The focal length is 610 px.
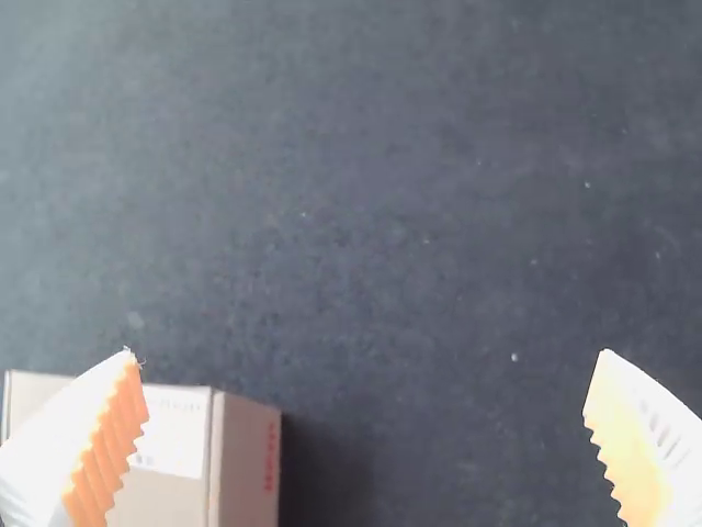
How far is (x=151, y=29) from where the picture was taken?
0.545 metres

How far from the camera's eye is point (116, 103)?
1.703 ft

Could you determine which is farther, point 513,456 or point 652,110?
point 652,110

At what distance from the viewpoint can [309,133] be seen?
17.65 inches

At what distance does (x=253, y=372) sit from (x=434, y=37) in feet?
0.963

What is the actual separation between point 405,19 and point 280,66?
11.3 cm

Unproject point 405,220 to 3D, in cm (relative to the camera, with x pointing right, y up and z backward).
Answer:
(3.1, 3.8, -40.7)

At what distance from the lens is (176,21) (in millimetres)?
538

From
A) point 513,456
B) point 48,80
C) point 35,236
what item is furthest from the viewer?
point 48,80

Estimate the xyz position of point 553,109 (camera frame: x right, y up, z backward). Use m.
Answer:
(0.142, 0.122, -0.407)

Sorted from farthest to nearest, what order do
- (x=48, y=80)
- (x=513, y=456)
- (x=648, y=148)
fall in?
(x=48, y=80), (x=648, y=148), (x=513, y=456)

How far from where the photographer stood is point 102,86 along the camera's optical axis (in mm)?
535

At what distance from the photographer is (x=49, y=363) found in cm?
44.3

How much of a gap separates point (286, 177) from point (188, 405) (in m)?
0.202

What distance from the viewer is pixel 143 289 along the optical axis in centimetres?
44.1

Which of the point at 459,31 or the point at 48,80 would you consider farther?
the point at 48,80

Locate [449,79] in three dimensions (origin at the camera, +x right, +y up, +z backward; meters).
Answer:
(0.068, 0.150, -0.435)

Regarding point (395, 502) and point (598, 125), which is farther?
point (598, 125)

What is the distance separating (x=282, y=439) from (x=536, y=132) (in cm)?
27.4

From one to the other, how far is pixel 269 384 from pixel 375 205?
141 mm

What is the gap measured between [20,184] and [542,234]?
49.5cm

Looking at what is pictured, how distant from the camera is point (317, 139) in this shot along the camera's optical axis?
44.5cm

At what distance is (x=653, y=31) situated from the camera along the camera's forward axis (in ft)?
1.337
